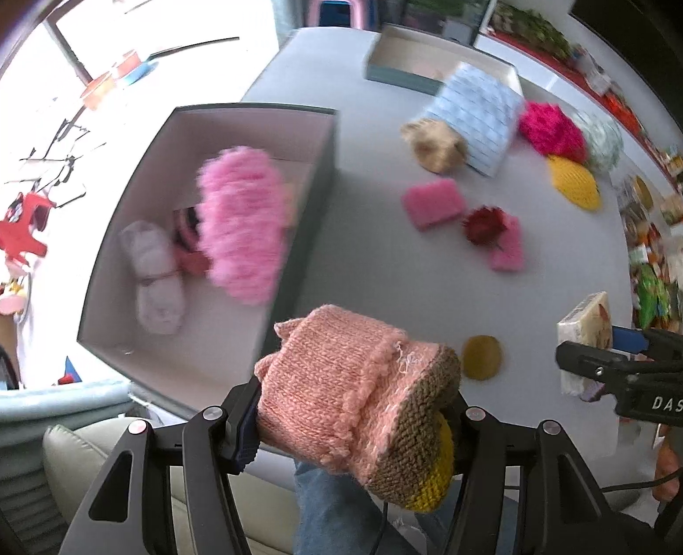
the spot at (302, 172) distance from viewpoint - 0.30 metres
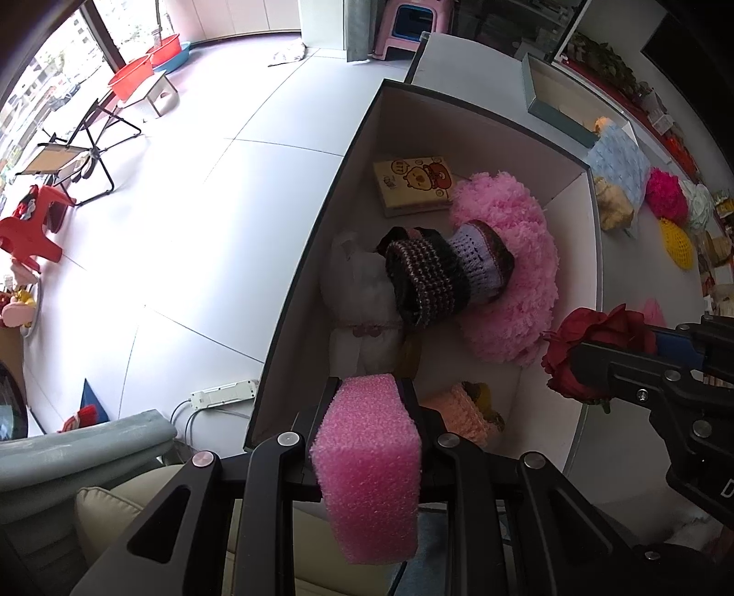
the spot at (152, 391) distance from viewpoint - 0.27 metres
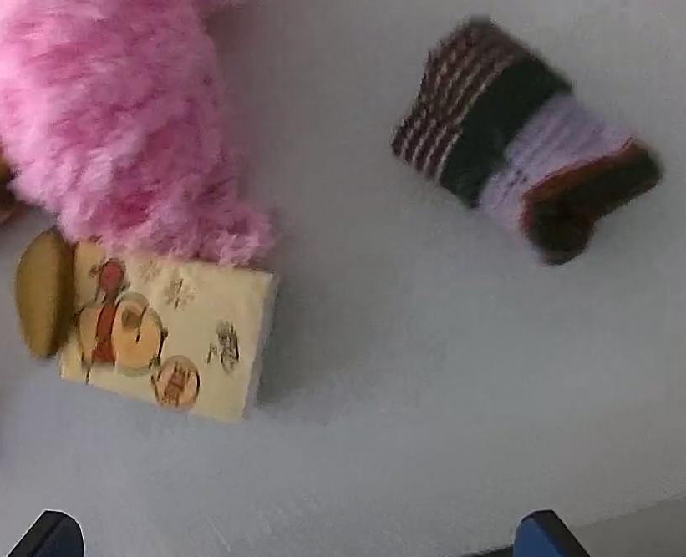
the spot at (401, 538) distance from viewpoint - 0.20 metres
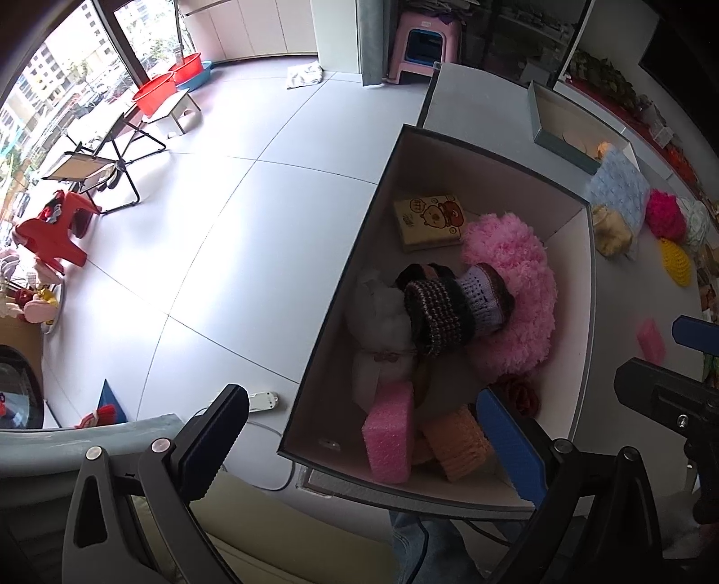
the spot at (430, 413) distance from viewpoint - 0.22 metres
